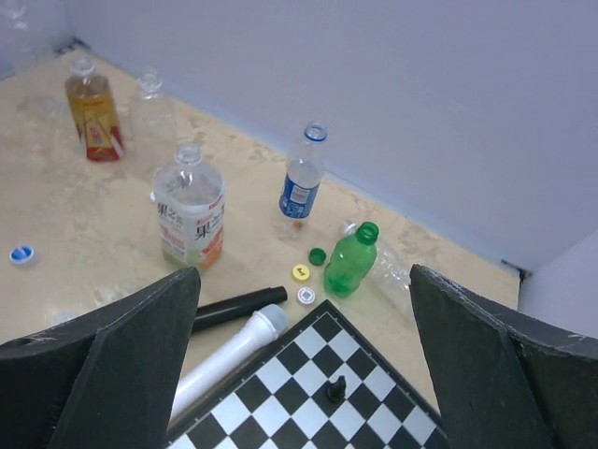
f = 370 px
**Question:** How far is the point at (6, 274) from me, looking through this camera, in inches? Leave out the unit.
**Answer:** 20.1

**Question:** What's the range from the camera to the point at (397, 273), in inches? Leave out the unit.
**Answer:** 23.4

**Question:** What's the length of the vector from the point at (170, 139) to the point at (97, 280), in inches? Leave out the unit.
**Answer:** 9.8

